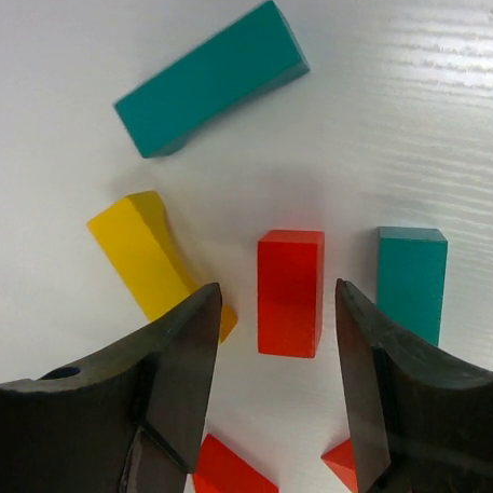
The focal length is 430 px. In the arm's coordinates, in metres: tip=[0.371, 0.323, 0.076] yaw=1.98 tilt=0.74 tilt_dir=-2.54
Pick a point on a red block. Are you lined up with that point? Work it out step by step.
Red block: pixel (288, 255)
Spot straight below the gripper: (288, 278)
Gap right in the picture ≈ 0.001 m
Gap up in the picture ≈ 0.009 m
Picture right, in the arm's axes = (cos(yaw), sin(yaw)) = (cos(1.98), sin(1.98)) = (-0.398, 0.917)
Picture up, in the arm's axes = (-sin(yaw), cos(yaw)) = (-0.917, -0.398)
Move = gap right × picture right + gap up × picture up = 0.001 × (-0.398, 0.917) + 0.009 × (-0.917, -0.398) = (-0.009, -0.003) m
Target = tip + move = (0.371, 0.323) + (-0.009, -0.003) = (0.362, 0.320) m
Distance to move = √((-0.009)² + (-0.003)²) = 0.009 m
Lined up (within 0.02 m)? 0.009 < 0.02, so yes
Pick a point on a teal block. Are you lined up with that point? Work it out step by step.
Teal block: pixel (255, 56)
Spot straight below the gripper: (288, 278)
Gap right in the picture ≈ -0.011 m
Gap up in the picture ≈ 0.083 m
Picture right, in the arm's axes = (cos(yaw), sin(yaw)) = (cos(1.98), sin(1.98)) = (-0.398, 0.917)
Picture up, in the arm's axes = (-sin(yaw), cos(yaw)) = (-0.917, -0.398)
Move = gap right × picture right + gap up × picture up = -0.011 × (-0.398, 0.917) + 0.083 × (-0.917, -0.398) = (-0.072, -0.043) m
Target = tip + move = (0.371, 0.323) + (-0.072, -0.043) = (0.299, 0.280) m
Distance to move = √((-0.072)² + (-0.043)²) = 0.084 m
Lined up (within 0.02 m)? 0.084 ≥ 0.02, so no
